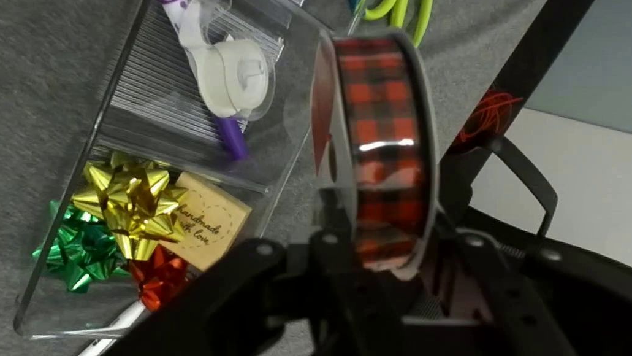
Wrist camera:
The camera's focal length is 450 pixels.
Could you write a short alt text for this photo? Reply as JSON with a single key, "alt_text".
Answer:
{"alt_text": "A robot gripper holding a spool of plaid ribbon beside a clear tray of gift-wrapping supplies"}
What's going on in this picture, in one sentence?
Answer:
A dark gripper holds a spool of red and black plaid ribbon over a grey surface, next to a clear tray with foil bows, a card tag and a white and purple dispenser.
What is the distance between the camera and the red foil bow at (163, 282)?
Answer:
27.3 centimeters
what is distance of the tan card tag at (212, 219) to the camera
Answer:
28.8 centimeters
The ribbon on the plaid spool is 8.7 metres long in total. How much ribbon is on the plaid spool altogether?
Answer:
The plaid spool holds 8.7 metres of ribbon.
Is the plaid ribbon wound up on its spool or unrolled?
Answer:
The plaid ribbon is wound up on its spool.
